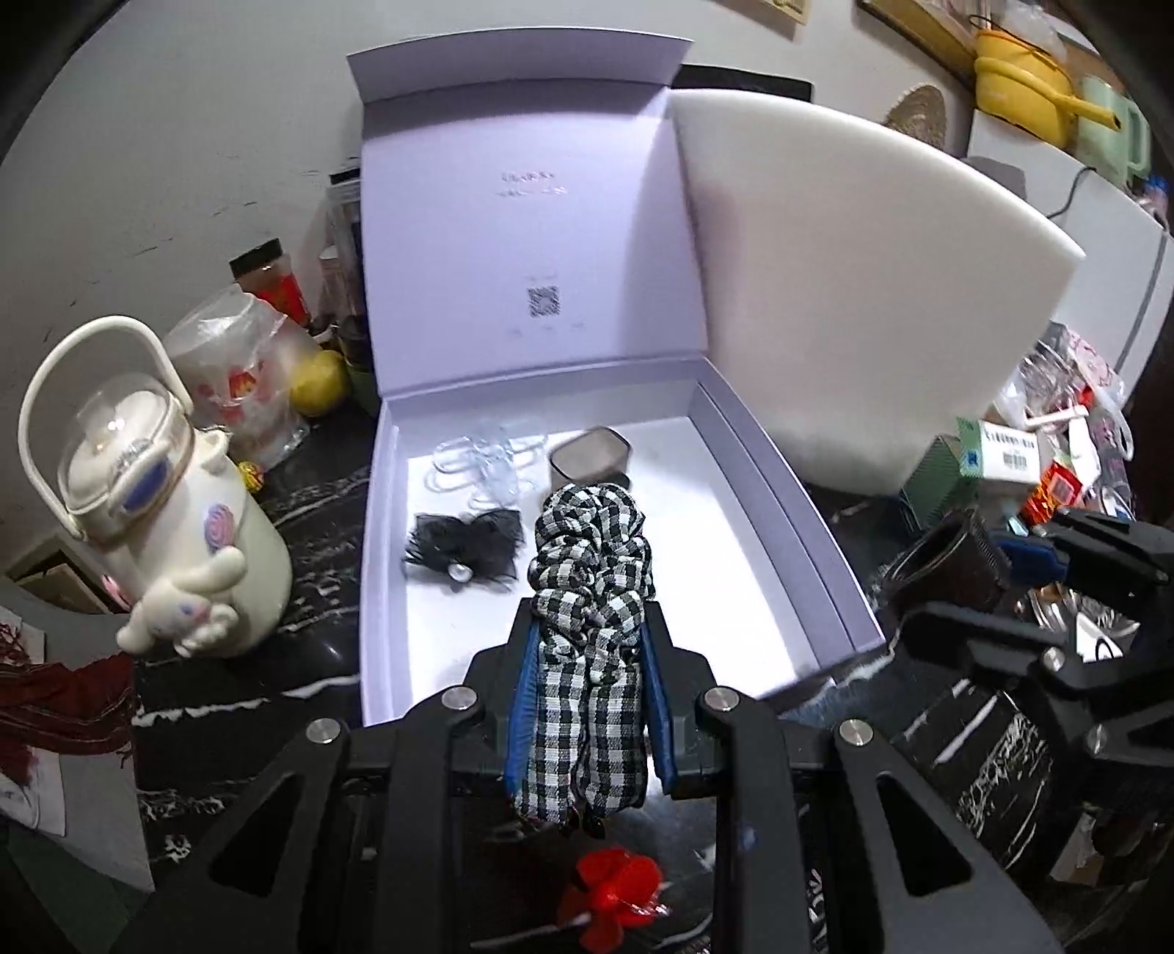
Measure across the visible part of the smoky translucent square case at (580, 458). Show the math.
Actual size ≈ 4.4 cm
Opposite edges: (549, 460), (629, 456)
Size in pixels = √((629 − 549)² + (460 − 456)²) = 80 px
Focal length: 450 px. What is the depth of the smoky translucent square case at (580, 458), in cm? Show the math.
Depth = focal length × actual size / size in pixels = 450 × 4.4 / 80 = 24.8 cm
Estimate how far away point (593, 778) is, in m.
0.094
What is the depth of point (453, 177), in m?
0.226
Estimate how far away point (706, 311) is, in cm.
28.7
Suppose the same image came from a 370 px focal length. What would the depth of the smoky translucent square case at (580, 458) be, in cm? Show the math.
Depth = focal length × actual size / size in pixels = 370 × 4.4 / 80 = 20.4 cm
